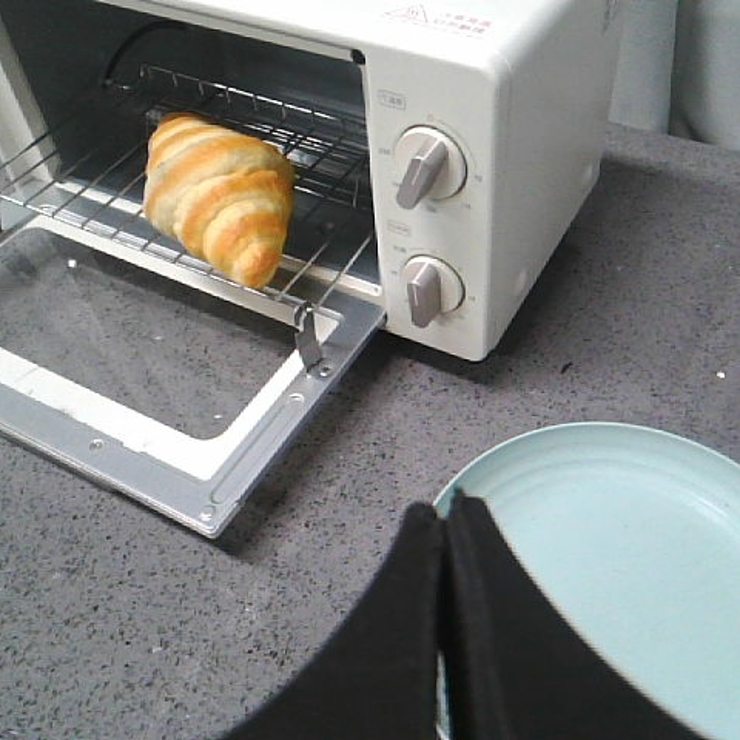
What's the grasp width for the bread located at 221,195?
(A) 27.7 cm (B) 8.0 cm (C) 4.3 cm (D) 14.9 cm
B
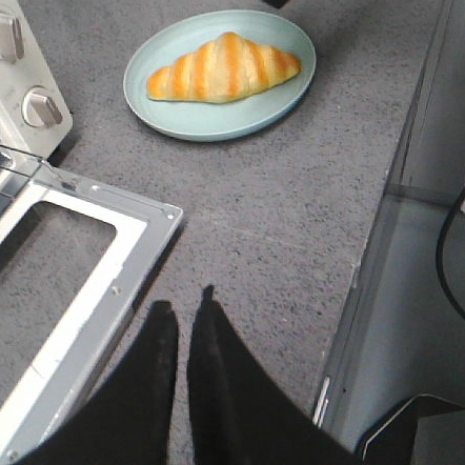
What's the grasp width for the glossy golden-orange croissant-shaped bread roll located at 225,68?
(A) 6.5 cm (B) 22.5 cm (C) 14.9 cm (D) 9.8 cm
A
